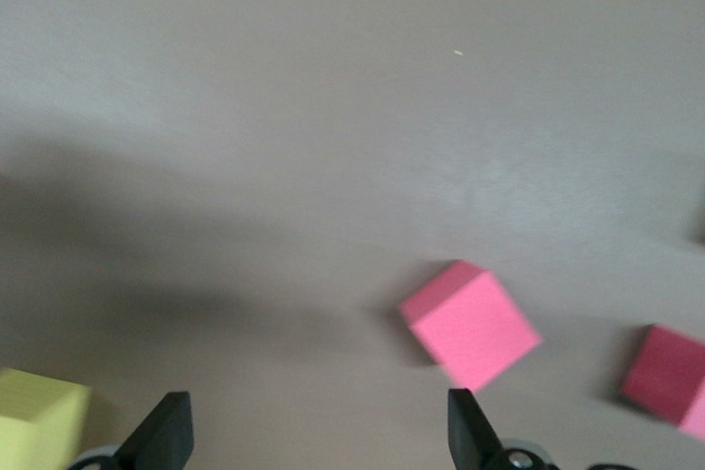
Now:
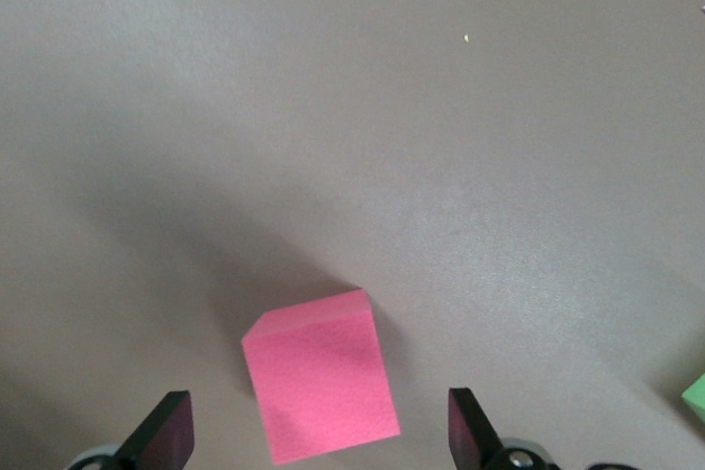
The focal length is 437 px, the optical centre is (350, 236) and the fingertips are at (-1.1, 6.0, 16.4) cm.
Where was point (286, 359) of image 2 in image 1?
[447, 325]
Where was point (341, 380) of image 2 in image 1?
[486, 325]
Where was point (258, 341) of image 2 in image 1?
[426, 322]
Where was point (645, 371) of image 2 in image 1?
[681, 230]
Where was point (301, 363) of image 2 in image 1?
[457, 325]
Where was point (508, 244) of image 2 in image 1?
[548, 184]
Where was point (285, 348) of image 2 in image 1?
[445, 318]
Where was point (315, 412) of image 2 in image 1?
[479, 350]
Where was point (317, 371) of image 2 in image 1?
[469, 325]
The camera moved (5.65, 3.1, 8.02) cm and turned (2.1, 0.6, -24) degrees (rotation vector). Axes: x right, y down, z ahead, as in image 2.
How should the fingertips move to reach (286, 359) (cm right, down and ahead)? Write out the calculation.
Same point in image 1: (447, 325)
Lens distortion: small
Corrected for the turn = (447, 325) rotated by (-2.1, -0.6, 24) degrees = (395, 372)
Parallax in x = 395 - 286 = 109 px
Pixels from centre = 395 - 350 = 45 px
Depth = (focal length * move right - pixels from centre * move ahead) / parallax = (437 * 5.65 - 45 * 8.02) / 109 = (2469.05 - 360.9) / 109 = 2108.15 / 109 = 19.3 cm
Right of the camera = (x - centre x) * depth / focal length = (286 - 350) * 19.3 / 437 = -2.8 cm
Down from the camera = (y - centre y) * depth / focal length = (359 - 236) * 19.3 / 437 = 5.4 cm
From the fingertips = (right, down, depth) - fingertips = (-2.8, 5.4, 19.3) - (-1.1, 6.0, 16.4) = (-1.7, -0.6, 2.9) cm
Is that point where the fingertips would close? no
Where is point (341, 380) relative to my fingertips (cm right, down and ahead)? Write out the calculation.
Same point in image 1: (486, 325)
Lens distortion: small
Corrected for the turn = (486, 325) rotated by (-2.1, -0.6, 24) degrees = (431, 388)
Parallax in x = 431 - 341 = 90 px
Pixels from centre = 431 - 350 = 81 px
Depth = (focal length * move right - pixels from centre * move ahead) / parallax = (437 * 5.65 - 81 * 8.02) / 90 = (2469.05 - 649.62) / 90 = 1819.43 / 90 = 20.2 cm
Right of the camera = (x - centre x) * depth / focal length = (341 - 350) * 20.2 / 437 = -0.4 cm
Down from the camera = (y - centre y) * depth / focal length = (380 - 236) * 20.2 / 437 = 6.7 cm
From the fingertips = (right, down, depth) - fingertips = (-0.4, 6.7, 20.2) - (-1.1, 6.0, 16.4) = (0.7, 0.7, 3.8) cm
Is that point where the fingertips would close? no
